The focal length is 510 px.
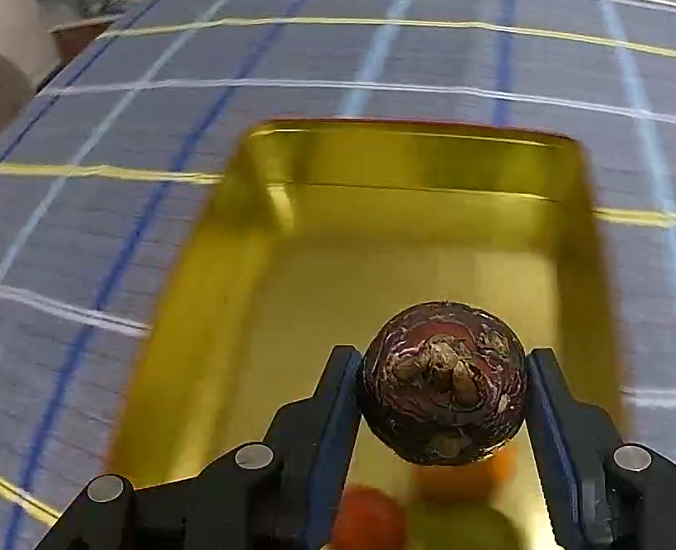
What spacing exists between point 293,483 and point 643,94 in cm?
37.6

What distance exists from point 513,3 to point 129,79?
0.375 m

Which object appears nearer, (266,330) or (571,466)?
(571,466)

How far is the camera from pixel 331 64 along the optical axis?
38.0 centimetres

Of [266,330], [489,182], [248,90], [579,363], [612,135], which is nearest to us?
[579,363]

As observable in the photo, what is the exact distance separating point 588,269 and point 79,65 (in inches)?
20.30

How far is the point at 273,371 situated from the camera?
0.229 metres

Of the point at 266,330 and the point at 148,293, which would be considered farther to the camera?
the point at 148,293

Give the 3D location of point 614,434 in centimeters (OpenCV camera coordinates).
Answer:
(4.7, 2.9, 7.6)

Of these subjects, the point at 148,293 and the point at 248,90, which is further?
the point at 248,90

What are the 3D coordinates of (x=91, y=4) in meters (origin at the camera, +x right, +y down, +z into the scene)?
(-0.807, -0.786, 1.273)

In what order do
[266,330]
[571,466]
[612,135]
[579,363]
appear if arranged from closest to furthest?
[571,466] → [579,363] → [266,330] → [612,135]

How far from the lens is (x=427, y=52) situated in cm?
37.4

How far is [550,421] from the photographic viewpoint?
8.4 centimetres

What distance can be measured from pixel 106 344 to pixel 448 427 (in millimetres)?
211

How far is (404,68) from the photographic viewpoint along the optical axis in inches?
14.30

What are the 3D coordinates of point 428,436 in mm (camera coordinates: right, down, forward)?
(18, 35, 103)

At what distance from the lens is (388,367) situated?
0.107 m

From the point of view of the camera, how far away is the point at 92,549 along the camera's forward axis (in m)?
0.060

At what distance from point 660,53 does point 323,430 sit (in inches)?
17.46

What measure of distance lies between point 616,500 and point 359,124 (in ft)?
0.732

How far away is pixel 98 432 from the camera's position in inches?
8.75

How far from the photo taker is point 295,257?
0.872ft
